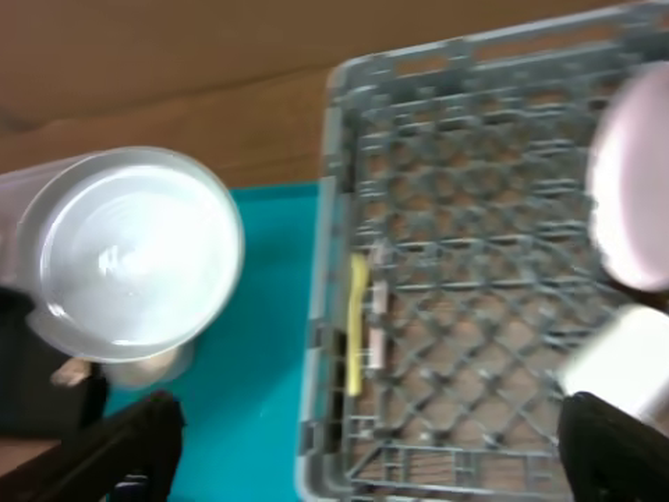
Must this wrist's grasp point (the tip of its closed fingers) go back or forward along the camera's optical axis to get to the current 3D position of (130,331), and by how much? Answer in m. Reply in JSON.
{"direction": "forward", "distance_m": 0.301}

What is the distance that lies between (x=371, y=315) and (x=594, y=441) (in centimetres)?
42.0

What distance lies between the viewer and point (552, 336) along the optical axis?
1.435ft

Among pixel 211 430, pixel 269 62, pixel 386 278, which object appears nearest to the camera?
pixel 386 278

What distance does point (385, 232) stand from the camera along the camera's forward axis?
541 mm

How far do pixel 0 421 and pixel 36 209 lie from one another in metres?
0.461

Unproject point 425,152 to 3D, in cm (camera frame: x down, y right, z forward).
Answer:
(-12.5, 11.7, 56.6)

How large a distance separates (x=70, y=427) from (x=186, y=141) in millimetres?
455

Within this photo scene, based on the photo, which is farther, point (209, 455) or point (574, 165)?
point (209, 455)

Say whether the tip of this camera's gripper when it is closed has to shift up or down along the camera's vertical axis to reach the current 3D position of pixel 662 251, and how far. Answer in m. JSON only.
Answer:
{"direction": "up", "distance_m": 0.034}

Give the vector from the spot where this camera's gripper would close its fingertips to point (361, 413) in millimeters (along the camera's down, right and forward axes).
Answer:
(139, 23, 388)

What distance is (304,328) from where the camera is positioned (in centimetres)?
55.7

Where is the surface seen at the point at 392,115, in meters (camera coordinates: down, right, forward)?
(-0.181, 0.078, 0.598)

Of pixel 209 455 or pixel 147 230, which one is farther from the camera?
pixel 209 455

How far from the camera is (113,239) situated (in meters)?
0.417

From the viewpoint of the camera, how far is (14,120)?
3.203 feet

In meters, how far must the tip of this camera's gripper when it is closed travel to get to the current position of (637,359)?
0.331

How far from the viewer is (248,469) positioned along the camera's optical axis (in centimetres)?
52.0

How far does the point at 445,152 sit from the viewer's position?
56.1cm

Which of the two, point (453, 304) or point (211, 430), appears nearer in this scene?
point (453, 304)

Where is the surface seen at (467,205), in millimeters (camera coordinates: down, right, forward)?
(-54, 158, 524)

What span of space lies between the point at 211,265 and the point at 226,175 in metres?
0.331

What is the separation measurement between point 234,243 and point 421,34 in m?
0.442

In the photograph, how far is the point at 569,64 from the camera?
50.9 centimetres

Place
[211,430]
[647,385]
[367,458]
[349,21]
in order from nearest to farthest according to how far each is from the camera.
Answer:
[647,385], [367,458], [211,430], [349,21]

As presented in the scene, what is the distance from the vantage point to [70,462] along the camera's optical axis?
0.066 meters

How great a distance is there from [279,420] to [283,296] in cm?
14.9
